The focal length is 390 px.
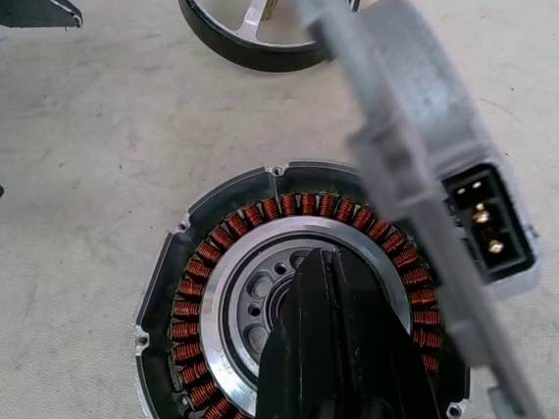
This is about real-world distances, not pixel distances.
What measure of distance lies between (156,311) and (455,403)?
8.3cm

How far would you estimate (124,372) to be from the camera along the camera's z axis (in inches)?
4.98

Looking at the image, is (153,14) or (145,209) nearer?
(145,209)

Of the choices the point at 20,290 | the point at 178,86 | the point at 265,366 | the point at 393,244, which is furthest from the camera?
the point at 178,86

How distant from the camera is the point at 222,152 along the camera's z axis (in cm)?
15.9

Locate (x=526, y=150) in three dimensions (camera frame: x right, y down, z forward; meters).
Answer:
(0.099, -0.024, 0.152)

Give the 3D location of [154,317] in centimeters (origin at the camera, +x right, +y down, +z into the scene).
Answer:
(-3.5, 3.0, 10.9)

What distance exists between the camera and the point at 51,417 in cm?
12.1

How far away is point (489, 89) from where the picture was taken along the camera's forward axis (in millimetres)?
165

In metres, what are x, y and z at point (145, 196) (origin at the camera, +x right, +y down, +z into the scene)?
(-0.053, -0.005, 0.153)

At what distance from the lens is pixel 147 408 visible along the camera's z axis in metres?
0.099

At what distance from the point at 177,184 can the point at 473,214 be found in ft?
0.361

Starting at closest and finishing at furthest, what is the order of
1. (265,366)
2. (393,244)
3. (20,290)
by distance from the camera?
1. (265,366)
2. (393,244)
3. (20,290)

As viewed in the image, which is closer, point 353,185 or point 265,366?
point 265,366

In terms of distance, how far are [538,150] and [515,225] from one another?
0.308 feet

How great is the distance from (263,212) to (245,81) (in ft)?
0.270

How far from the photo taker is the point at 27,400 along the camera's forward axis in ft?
0.406

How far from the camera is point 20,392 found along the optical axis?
0.125m

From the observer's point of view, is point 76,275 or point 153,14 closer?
point 76,275

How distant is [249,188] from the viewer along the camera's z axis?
12.3 centimetres

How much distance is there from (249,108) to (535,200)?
0.119 metres

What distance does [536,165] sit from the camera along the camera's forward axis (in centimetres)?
14.9

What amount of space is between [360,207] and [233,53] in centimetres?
9.9
